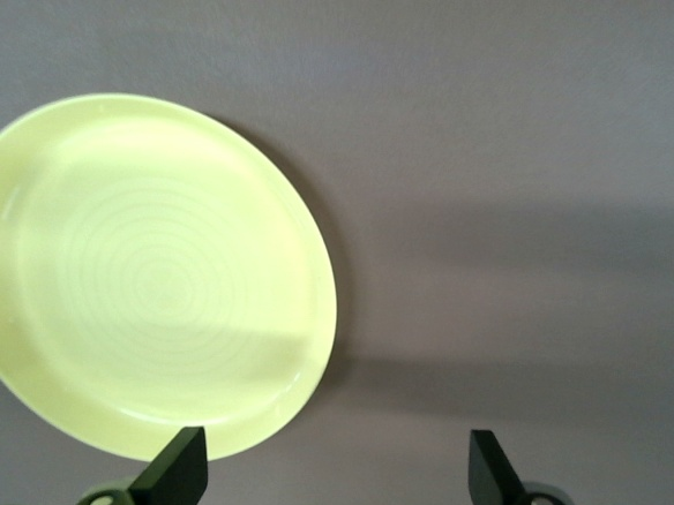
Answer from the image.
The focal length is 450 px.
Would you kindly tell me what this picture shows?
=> It shows a pale yellow-green plate on a grey surface, with the two black fingers of a gripper at the bottom edge.
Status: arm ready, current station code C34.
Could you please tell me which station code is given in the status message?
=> The station code is C34.
Determine the vertical component, in the gripper camera image, of the yellow plate seen at column 160, row 278's offset from the gripper's pointing line. In centimetres, please. A rough figure will do.
=> up: 5
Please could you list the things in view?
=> Yellow-green plate, two gripper fingers, grey surface.
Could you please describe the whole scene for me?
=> A round, yellow-green plate with faint concentric rings rests on a plain grey surface, partly cut off by the left edge of the photo. Two dark gripper fingers reach in from the bottom, one overlapping the plate's rim. Soft shadows stretch across the surface to the right.
What's the forward offset of the yellow plate seen at column 160, row 278 from the fingertips along the tool axis, in centimetres? A rough figure will do. Just the number.
=> 7
Need the left-right offset of the yellow plate seen at column 160, row 278 wrt the fingertips. In centimetres, please. A rough figure will do.
=> left: 10
